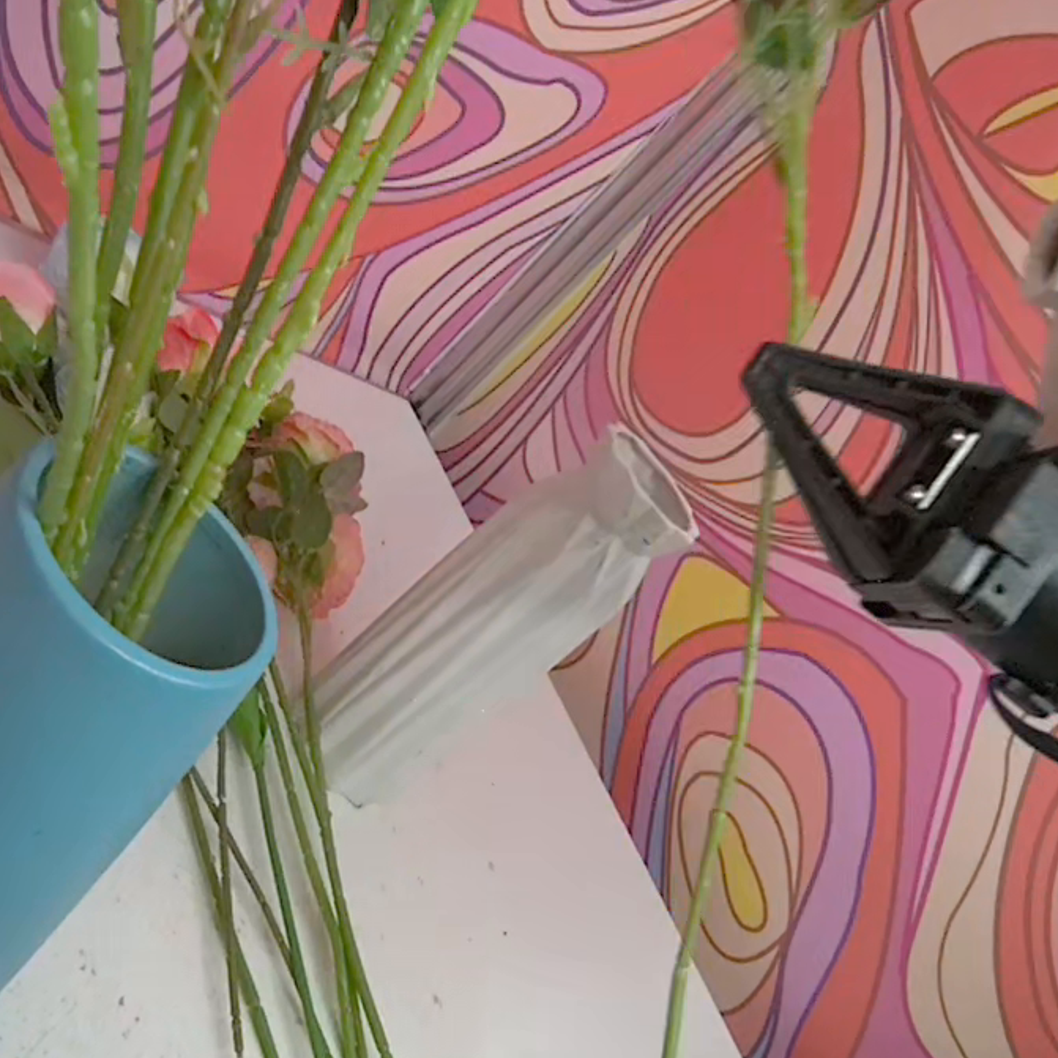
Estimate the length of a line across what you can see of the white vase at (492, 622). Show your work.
True size ≈ 7.9 cm
Opposite edges: (439, 561), (541, 679)
Size in the image = sqrt((541 - 439)^2 + (679 - 561)^2) = 156 px
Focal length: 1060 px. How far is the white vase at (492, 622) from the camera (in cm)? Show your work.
Distance = focal length * true size / size in the image = 1060 * 7.9 / 156 = 53.7 cm
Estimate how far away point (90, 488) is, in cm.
23.4
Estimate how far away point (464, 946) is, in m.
0.613
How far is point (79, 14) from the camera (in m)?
0.150
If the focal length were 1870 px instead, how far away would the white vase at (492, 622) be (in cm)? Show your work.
Distance = focal length * true size / size in the image = 1870 * 7.9 / 156 = 94.7 cm
